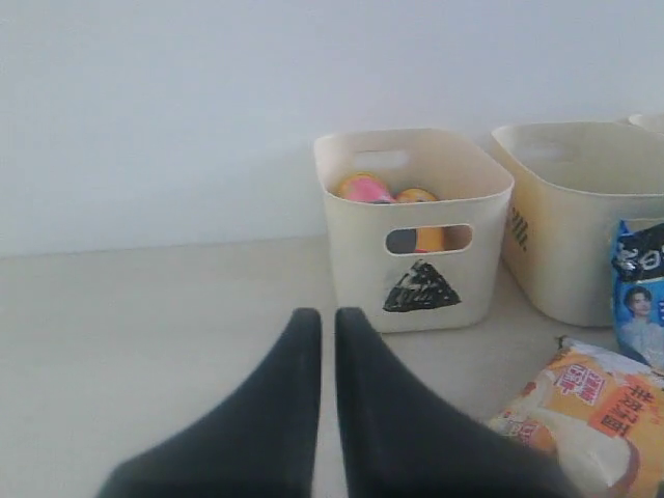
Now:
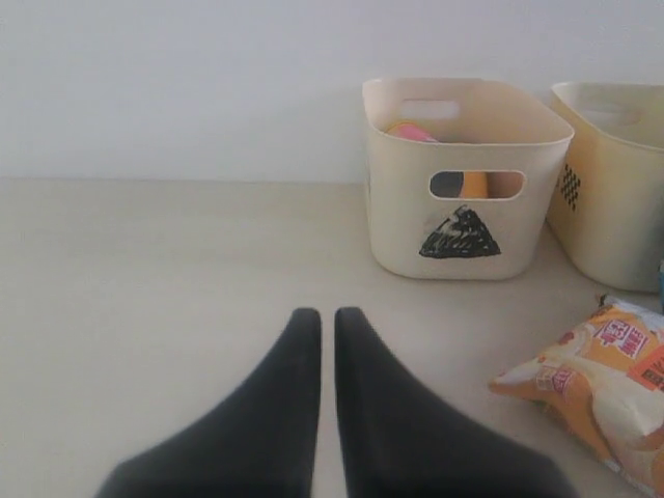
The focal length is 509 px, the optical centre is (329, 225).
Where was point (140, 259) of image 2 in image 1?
[101, 340]
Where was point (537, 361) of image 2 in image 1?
[503, 416]
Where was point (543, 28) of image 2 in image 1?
[479, 78]
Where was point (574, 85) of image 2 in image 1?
[512, 129]
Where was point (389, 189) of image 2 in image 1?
[347, 250]
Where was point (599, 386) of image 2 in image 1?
[562, 438]
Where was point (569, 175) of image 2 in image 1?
[517, 218]
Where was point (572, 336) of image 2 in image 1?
[534, 386]
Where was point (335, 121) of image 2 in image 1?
[291, 178]
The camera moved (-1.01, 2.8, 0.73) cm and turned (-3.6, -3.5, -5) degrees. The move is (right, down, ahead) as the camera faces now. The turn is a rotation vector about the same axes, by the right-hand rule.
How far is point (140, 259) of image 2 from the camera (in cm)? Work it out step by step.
Match in image 1: (101, 340)
Lens distortion: small
Without the rotation = (101, 340) rotated by (3.6, 3.5, 5) degrees = (132, 286)
Disparity in y = 286 - 259 = 27 px
Pixels from centre = 286 - 225 = 61 px
Depth = (focal length * move down - pixels from centre * move ahead) / disparity = (509 * 2.8 - 61 * 0.73) / 27 = (1425.2 - 44.53) / 27 = 1380.67 / 27 = 51.1 cm
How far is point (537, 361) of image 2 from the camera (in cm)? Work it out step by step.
Match in image 1: (503, 416)
Lens distortion: small
Without the rotation = (503, 416) rotated by (3.6, 3.5, 5) degrees = (518, 400)
Disparity in y = 400 - 361 = 39 px
Pixels from centre = 400 - 225 = 175 px
Depth = (focal length * move down - pixels from centre * move ahead) / disparity = (509 * 2.8 - 175 * 0.73) / 39 = (1425.2 - 127.75) / 39 = 1297.45 / 39 = 33.3 cm
